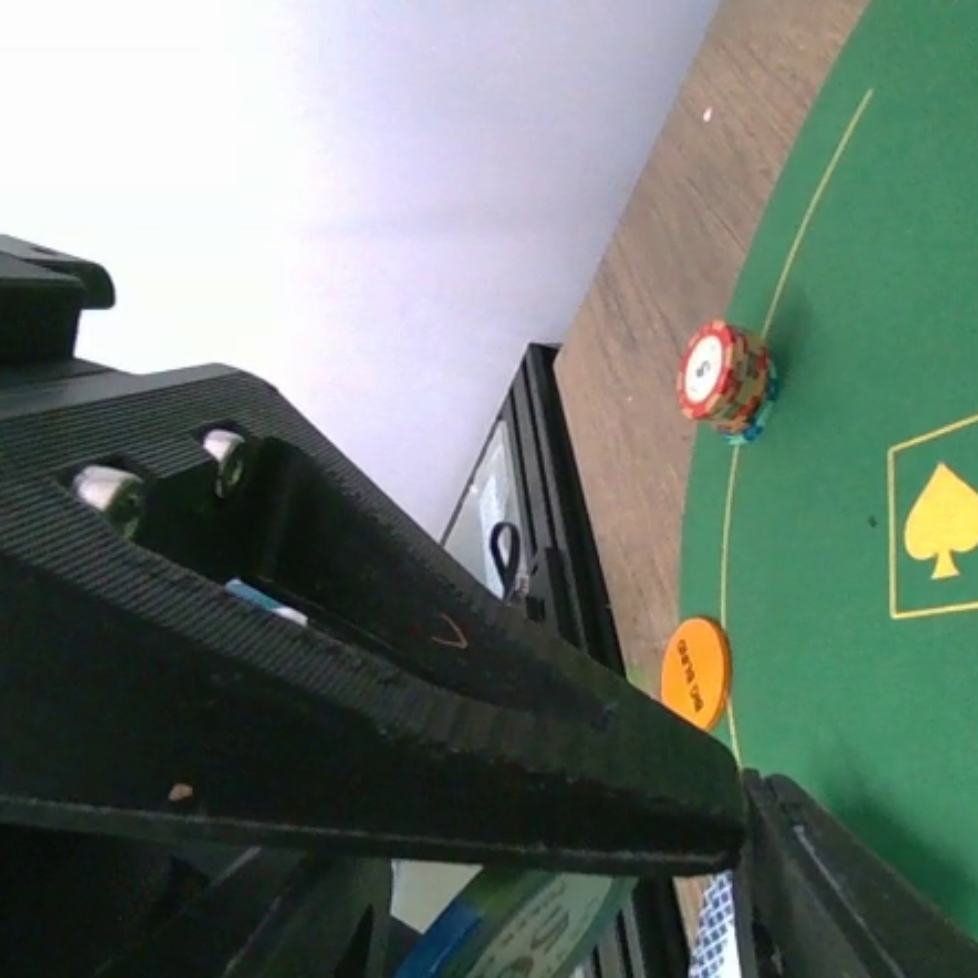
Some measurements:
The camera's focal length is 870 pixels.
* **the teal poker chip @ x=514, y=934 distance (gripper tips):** 0.6 inches
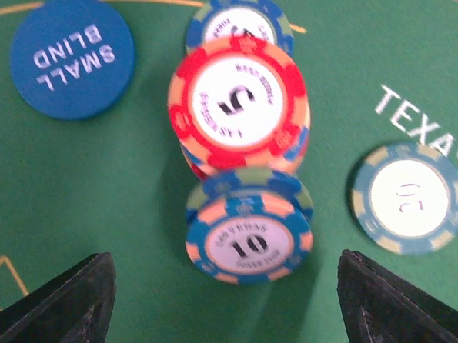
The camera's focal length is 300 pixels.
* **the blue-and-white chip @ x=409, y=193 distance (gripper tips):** 2.8 inches
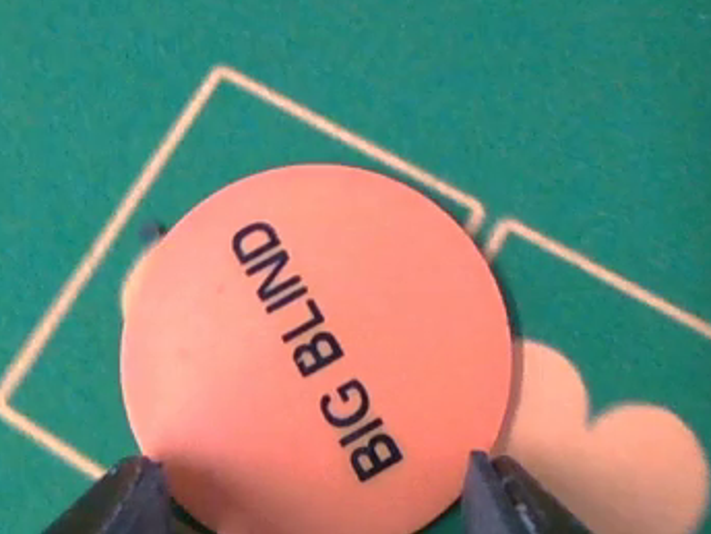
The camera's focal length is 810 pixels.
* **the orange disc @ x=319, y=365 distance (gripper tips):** 0.6 inches
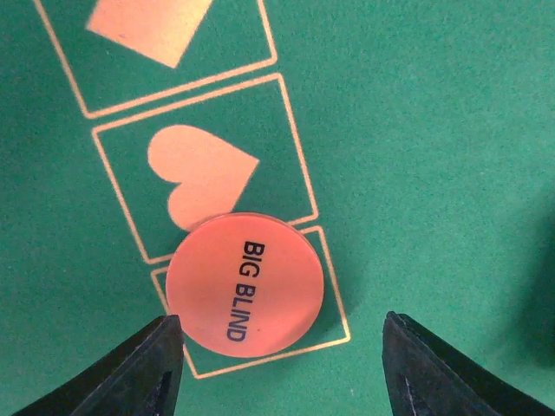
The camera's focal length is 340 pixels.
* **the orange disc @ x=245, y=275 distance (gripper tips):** 0.8 inches
